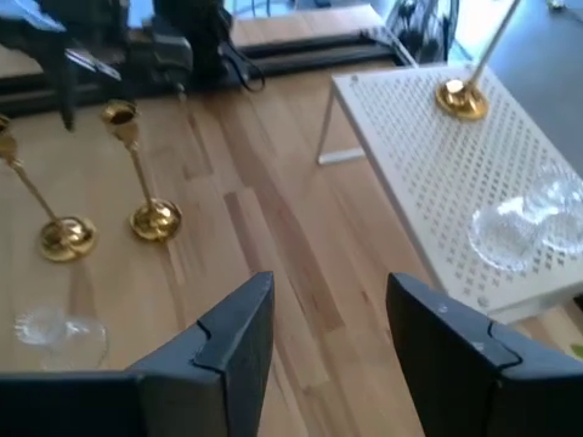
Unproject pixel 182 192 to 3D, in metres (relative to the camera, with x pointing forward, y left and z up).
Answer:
(0.561, 0.153, 0.037)

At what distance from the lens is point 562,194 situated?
31.8 centimetres

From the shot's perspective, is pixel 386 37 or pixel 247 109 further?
pixel 386 37

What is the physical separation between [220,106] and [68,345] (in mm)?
416

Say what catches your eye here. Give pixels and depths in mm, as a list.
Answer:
- rack (475, 182): 421 mm

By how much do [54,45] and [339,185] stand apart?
1.274 feet

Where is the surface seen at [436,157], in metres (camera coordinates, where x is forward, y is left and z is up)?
(0.433, -0.161, 0.068)

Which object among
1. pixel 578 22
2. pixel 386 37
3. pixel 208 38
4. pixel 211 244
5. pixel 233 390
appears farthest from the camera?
pixel 578 22

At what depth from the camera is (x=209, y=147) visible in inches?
24.03

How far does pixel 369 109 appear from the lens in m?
0.46

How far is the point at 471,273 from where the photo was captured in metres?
0.36

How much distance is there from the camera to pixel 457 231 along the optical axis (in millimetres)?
383

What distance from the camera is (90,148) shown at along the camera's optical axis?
584mm

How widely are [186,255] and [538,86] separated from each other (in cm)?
238.2

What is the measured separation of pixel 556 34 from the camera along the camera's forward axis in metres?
2.46

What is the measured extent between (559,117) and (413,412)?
2.18 m

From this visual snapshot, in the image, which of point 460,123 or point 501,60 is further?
point 501,60

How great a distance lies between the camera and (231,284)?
49.5cm
